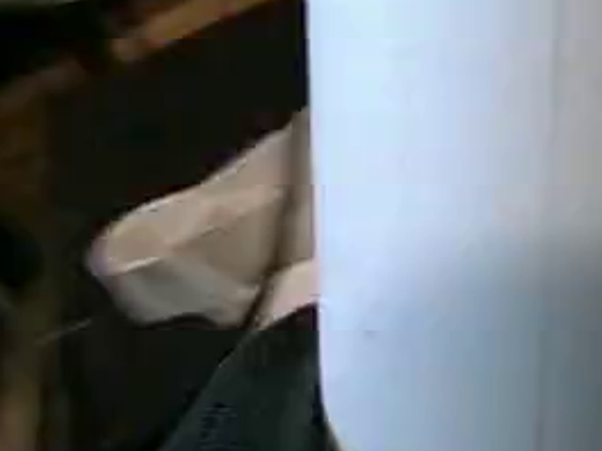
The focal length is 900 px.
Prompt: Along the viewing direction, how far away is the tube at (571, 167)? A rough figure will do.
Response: approximately 6 centimetres

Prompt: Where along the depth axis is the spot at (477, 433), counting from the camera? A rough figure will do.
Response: approximately 7 centimetres

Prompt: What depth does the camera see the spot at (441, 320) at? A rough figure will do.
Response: approximately 7 centimetres

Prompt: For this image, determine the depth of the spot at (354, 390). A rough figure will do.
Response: approximately 7 centimetres

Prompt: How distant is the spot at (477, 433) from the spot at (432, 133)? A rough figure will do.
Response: approximately 2 centimetres

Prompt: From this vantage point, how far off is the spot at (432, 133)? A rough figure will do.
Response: approximately 6 centimetres

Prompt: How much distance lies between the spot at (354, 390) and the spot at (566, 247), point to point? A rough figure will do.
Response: approximately 2 centimetres

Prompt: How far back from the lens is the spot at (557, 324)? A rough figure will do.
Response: approximately 6 centimetres

